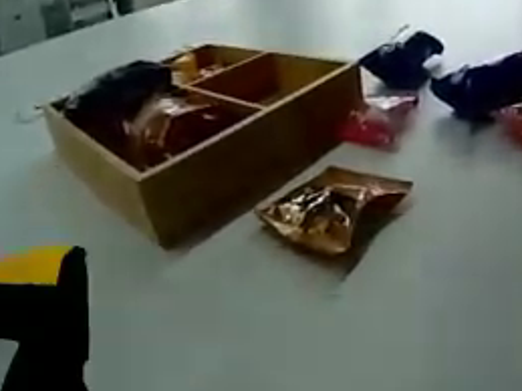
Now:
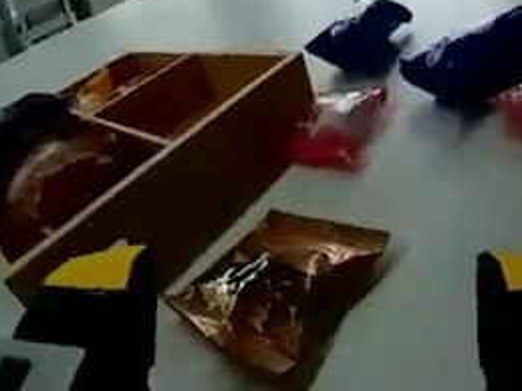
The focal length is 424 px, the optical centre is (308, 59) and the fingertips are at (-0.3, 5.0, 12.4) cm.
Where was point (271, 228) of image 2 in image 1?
[330, 175]
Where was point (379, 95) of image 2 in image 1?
[412, 101]
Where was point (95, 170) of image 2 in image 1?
[202, 121]
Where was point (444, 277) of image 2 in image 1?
[448, 216]
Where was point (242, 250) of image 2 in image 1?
[310, 186]
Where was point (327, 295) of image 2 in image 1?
[370, 215]
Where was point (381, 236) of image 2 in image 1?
[407, 184]
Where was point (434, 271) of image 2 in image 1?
[441, 212]
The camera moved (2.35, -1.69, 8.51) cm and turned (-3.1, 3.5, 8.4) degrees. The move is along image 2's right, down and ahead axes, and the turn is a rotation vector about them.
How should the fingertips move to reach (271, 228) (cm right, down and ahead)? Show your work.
Match in image 1: (330, 175)
Lens distortion: too large to triangulate
Depth ≈ 17.2 cm
Right of the camera ≈ -1.6 cm
Down from the camera ≈ 7.3 cm
From the fingertips = (right, down, depth) - fingertips = (-1.6, 7.3, 17.2) - (-0.3, 5.0, 12.4) = (-1.3, 2.3, 4.8) cm
Would closing now pinch that exact spot? no
